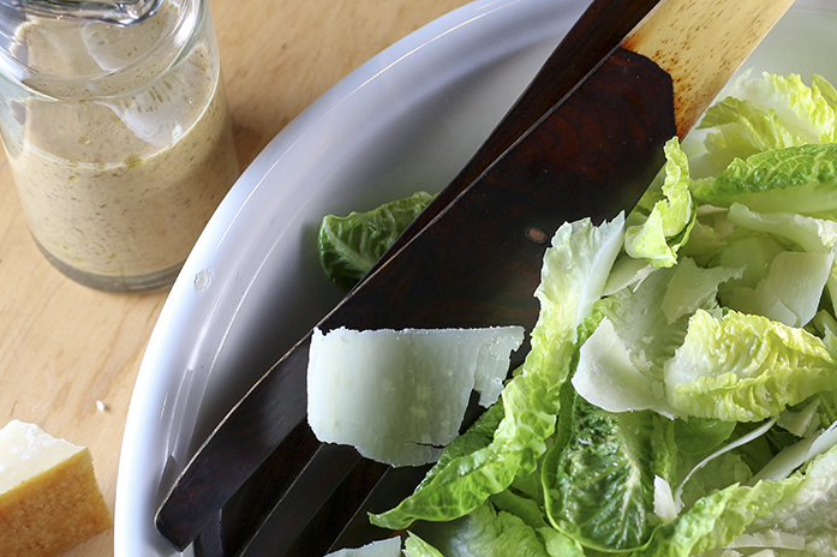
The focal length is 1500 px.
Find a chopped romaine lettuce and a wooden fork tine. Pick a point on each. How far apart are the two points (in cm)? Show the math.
Chopped romaine lettuce: pixel (364, 238), depth ≈ 46.2 cm
Wooden fork tine: pixel (346, 537), depth ≈ 44.0 cm
Difference across the image ≈ 9.0 cm
Depth difference = 46.2 - 44.0 = 2.2 cm
Distance = √(difference across the image² + depth difference²) = √(9.0² + 2.2²) = 9.3 cm
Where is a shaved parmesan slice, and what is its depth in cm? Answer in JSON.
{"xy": [402, 387], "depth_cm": 42.5}
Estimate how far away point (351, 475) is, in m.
0.441
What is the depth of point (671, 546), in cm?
39.9
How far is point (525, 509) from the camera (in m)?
0.438
